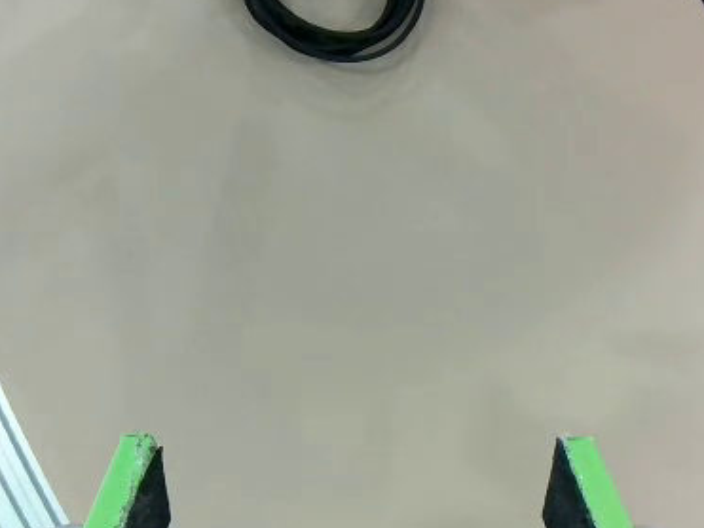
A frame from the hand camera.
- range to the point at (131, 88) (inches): 17.5
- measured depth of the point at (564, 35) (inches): 18.6
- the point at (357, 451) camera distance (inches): 17.3
